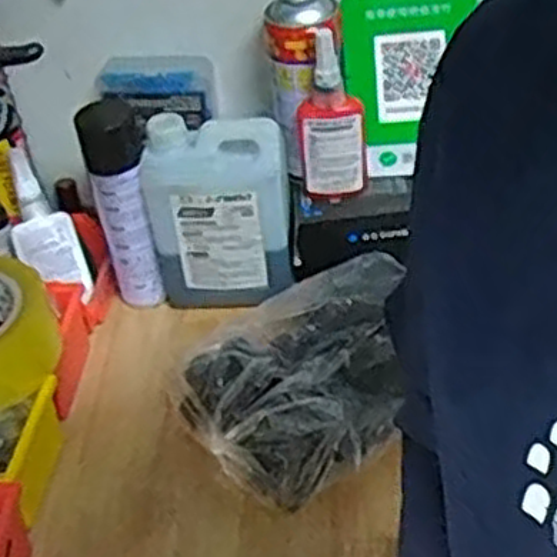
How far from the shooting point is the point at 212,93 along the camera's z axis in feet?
2.679

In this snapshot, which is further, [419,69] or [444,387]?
[419,69]

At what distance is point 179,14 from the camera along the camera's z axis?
0.833 m

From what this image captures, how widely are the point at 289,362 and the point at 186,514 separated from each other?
0.139 meters

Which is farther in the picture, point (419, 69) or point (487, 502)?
point (419, 69)

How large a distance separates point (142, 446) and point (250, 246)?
0.634 ft

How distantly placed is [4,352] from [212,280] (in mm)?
219

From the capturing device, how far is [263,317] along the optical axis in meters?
0.745

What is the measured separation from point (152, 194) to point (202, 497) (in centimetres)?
25.8

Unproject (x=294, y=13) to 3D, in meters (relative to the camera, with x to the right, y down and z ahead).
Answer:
(0.013, -0.212, 0.749)

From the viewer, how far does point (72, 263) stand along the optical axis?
852 mm

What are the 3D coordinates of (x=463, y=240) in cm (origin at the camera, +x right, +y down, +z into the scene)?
(5.8, -1.2, 29.2)

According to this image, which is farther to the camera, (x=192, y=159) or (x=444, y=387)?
(x=192, y=159)

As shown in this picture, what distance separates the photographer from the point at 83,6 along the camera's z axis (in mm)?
807

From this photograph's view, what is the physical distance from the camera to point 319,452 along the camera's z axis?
2.205 feet

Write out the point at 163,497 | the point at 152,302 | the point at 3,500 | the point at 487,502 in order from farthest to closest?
the point at 152,302 → the point at 163,497 → the point at 3,500 → the point at 487,502

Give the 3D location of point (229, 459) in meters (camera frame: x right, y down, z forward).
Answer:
(-0.037, 0.134, 0.688)

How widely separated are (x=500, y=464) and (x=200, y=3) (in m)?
0.611

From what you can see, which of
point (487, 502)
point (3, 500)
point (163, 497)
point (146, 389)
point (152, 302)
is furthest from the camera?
point (152, 302)

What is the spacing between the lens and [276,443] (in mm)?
663

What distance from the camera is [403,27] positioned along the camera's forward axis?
782 millimetres

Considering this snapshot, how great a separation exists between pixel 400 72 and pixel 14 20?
0.328 metres

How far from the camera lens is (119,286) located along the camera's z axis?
34.14 inches
